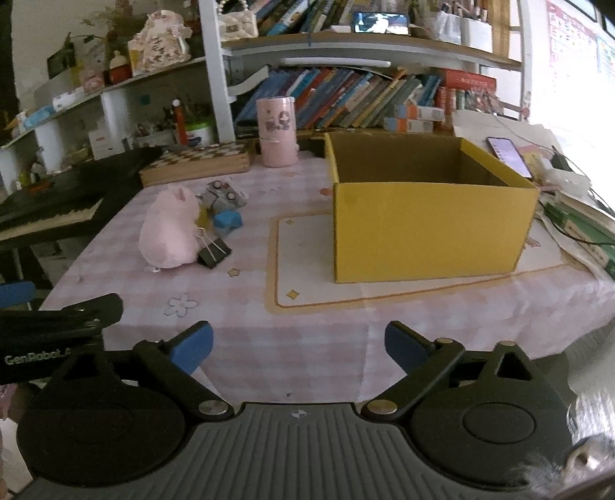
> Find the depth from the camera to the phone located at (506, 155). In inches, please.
20.1 in
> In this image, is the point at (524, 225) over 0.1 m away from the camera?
yes
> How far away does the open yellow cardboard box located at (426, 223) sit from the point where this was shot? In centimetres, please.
26.1 cm
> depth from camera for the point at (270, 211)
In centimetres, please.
47.2 cm
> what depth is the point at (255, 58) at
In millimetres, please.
807 mm
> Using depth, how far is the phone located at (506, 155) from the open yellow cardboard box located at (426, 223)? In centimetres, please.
48.6 cm
